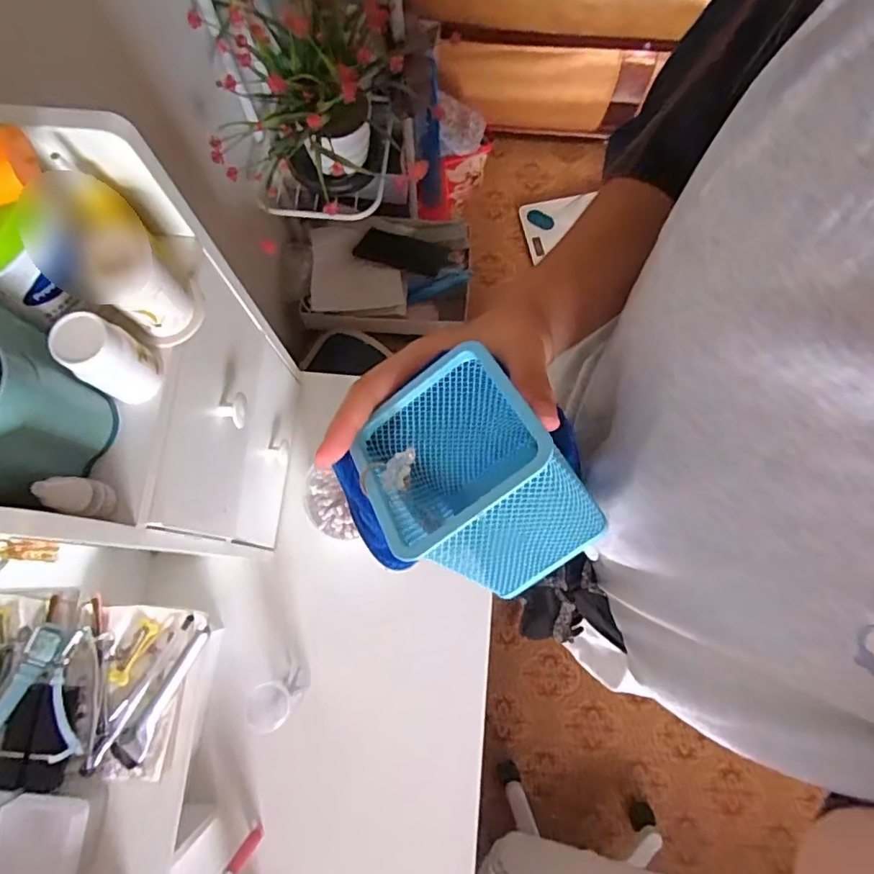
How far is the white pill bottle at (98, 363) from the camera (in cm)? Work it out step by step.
Edges: (52, 326), (161, 387)
True size ≈ 7.4 cm
Apparent size = √((161 - 52)² + (387 - 326)²) = 125 px
Focal length ≈ 560 px
Depth = focal length × true size / apparent size = 560 × 7.4 / 125 = 33.2 cm
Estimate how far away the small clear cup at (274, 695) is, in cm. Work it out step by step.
Edges: (298, 665), (253, 731)
True size ≈ 8.0 cm
Apparent size = √((298 - 253)² + (731 - 665)²) = 80 px
Depth = focal length × true size / apparent size = 560 × 8.0 / 80 = 56.0 cm
